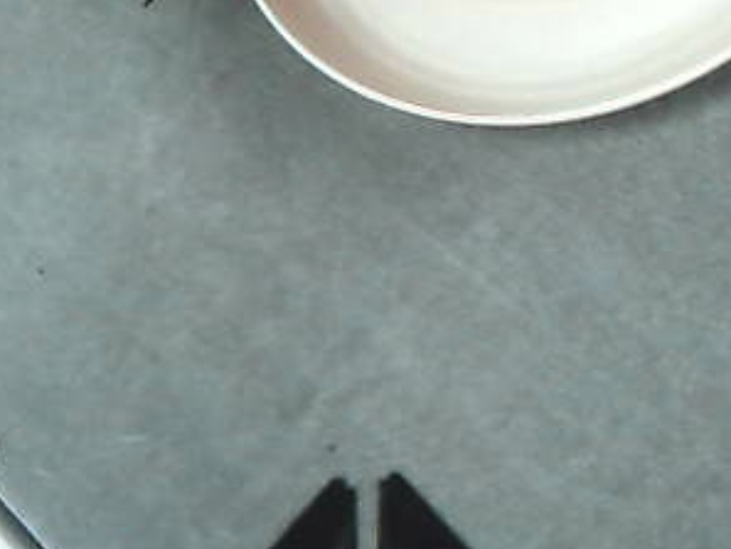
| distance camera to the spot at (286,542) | 10.5 centimeters. |
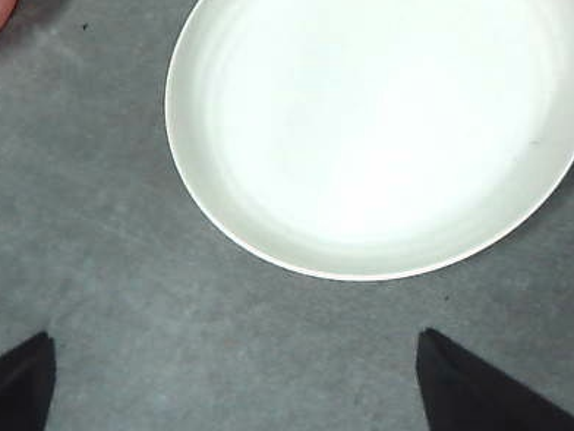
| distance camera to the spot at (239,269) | 33.0 centimeters. |
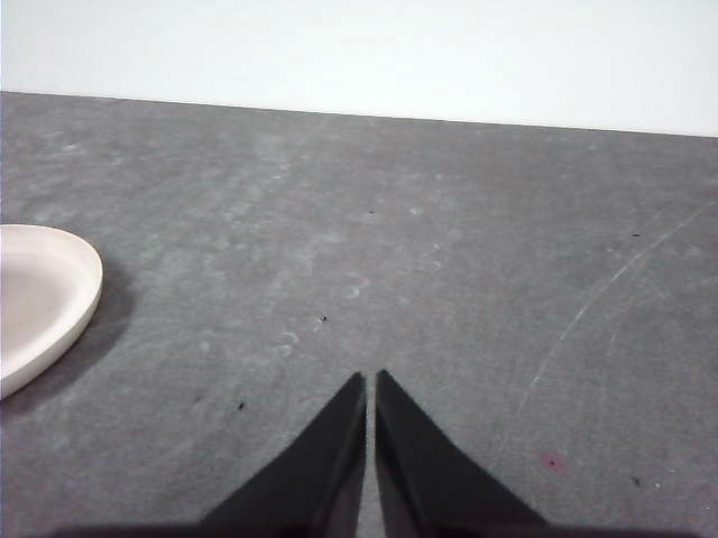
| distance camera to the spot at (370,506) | 22.4 centimeters. |
